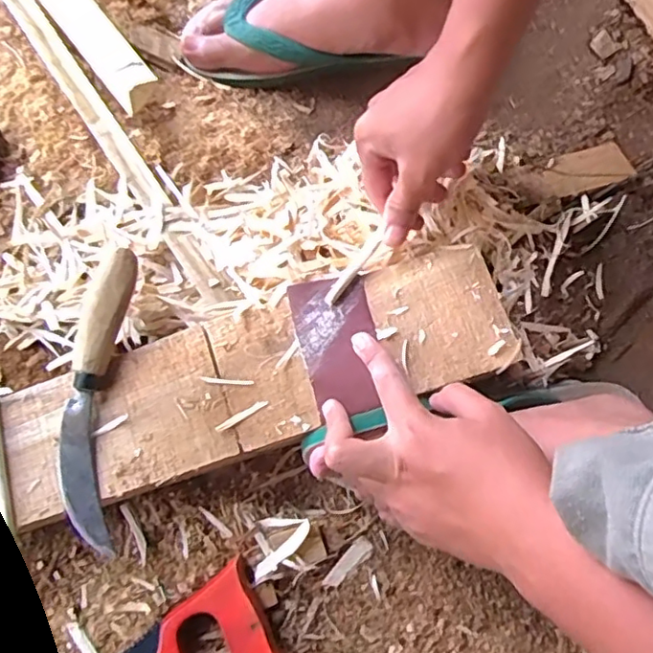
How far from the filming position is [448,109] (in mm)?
363

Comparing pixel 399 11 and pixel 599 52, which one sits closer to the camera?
pixel 399 11

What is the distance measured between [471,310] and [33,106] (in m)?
0.383

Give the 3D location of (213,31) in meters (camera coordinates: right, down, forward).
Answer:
(-0.096, -0.252, 0.519)

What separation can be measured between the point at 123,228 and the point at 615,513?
1.246 feet

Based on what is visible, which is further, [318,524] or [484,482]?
[318,524]

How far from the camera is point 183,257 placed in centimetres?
45.4

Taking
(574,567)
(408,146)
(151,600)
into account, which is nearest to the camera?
(574,567)

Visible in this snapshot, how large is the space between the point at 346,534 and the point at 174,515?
12.7cm

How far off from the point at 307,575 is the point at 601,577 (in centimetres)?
22.1

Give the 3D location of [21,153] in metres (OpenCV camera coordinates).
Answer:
(-0.245, -0.139, 0.488)

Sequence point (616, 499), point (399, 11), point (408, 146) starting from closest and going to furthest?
point (616, 499) → point (408, 146) → point (399, 11)

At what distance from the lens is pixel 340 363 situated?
0.419 m

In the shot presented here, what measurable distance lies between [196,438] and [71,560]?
5.68 inches

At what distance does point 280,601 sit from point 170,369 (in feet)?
0.607

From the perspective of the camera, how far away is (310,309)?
0.432 m

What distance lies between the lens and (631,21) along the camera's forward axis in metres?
0.523

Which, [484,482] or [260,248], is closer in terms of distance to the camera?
[484,482]

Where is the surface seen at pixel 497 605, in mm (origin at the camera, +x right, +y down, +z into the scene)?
(126, 206, 449)

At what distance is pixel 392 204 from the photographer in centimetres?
42.4

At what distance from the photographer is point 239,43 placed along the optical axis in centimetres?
50.8

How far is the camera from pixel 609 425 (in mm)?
382

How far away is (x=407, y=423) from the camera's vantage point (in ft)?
1.202
